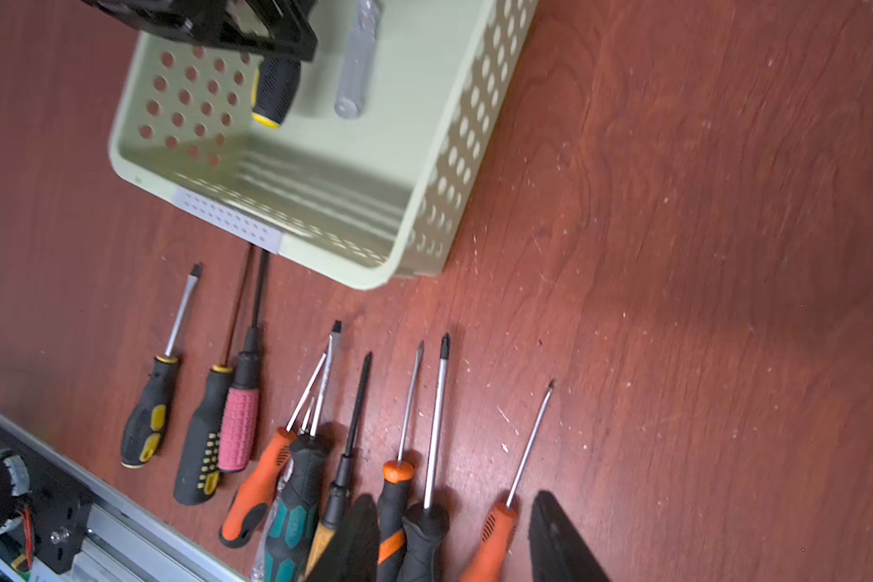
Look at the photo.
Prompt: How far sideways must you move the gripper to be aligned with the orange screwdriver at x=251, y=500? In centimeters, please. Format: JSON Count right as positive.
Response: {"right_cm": -14.9}

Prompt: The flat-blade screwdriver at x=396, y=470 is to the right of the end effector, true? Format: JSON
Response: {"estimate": false}

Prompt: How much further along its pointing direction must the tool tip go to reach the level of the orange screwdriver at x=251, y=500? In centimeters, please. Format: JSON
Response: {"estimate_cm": 12.4}

